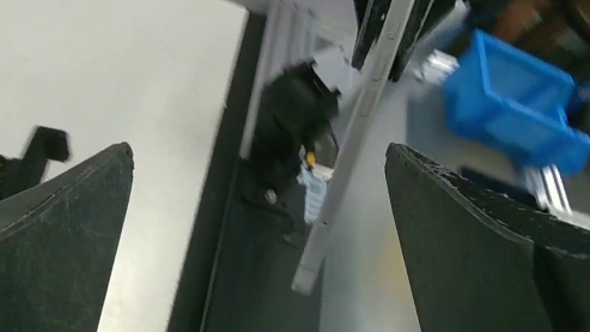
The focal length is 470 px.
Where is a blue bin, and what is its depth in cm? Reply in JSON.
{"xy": [509, 122], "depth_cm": 74.6}
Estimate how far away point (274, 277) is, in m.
0.538
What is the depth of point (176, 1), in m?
0.744
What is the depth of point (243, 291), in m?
0.517
